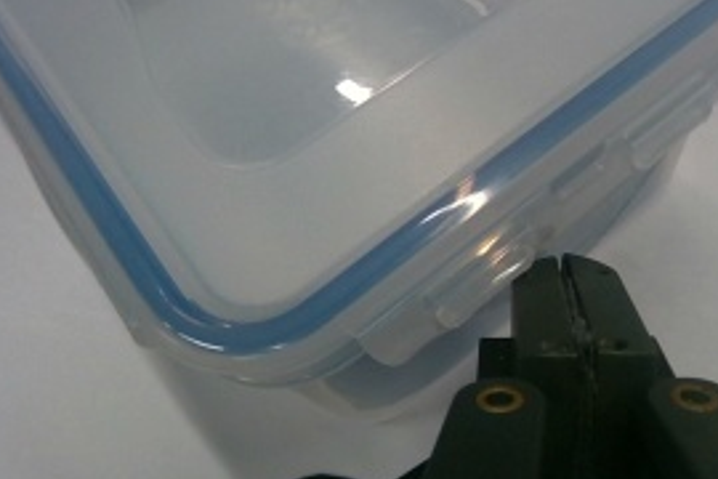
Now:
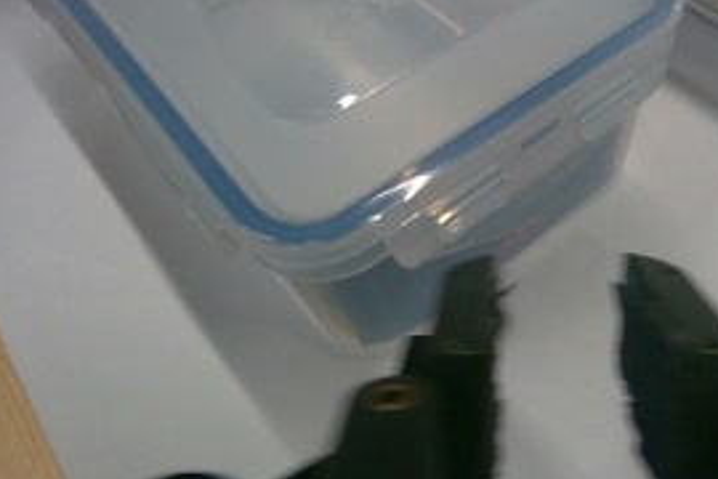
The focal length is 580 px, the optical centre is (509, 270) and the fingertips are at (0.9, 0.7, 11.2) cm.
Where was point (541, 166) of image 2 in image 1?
[576, 212]
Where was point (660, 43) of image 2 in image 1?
out of view
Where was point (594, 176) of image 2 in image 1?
[641, 194]
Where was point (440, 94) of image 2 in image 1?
[450, 106]
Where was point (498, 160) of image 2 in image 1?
[520, 211]
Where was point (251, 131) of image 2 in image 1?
[181, 180]
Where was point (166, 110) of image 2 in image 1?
[69, 156]
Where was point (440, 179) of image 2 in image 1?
[438, 246]
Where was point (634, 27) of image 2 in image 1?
[706, 7]
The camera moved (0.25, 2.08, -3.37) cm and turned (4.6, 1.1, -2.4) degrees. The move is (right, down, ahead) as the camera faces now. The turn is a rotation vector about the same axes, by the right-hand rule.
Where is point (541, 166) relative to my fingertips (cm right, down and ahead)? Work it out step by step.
Match in image 1: (576, 212)
Lens distortion: small
Without the rotation = (576, 212) rotated by (-4.6, -1.1, 2.4) degrees = (566, 261)
Disparity in y = 261 - 166 = 95 px
Pixels from centre = 261 - 270 = -9 px
Depth = (focal length * move down - pixels from centre * move ahead) / disparity = (580 * 2.08 - (-9) * (-3.37)) / 95 = (1206.4 - 30.33) / 95 = 1176.07 / 95 = 12.4 cm
Right of the camera = (x - centre x) * depth / focal length = (541 - 509) * 12.4 / 580 = 0.7 cm
Down from the camera = (y - centre y) * depth / focal length = (166 - 270) * 12.4 / 580 = -2.2 cm
Offset = (right, down, depth) - fingertips = (0.7, -2.2, 12.4) - (0.9, 0.7, 11.2) = (-0.2, -2.9, 1.2) cm
Between the fingers? no
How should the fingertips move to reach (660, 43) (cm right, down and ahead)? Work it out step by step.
Match in image 1: out of view, so can't triangulate
Depth by eye: about 13.7 cm
Right of the camera = (x - centre x) * depth / focal length = (660 - 509) * 13.7 / 580 = 3.6 cm
Down from the camera = (y - centre y) * depth / focal length = (43 - 270) * 13.7 / 580 = -5.4 cm
Offset = (right, down, depth) - fingertips = (3.6, -5.4, 13.7) - (0.9, 0.7, 11.2) = (2.7, -6.1, 2.5) cm
Between the fingers? no
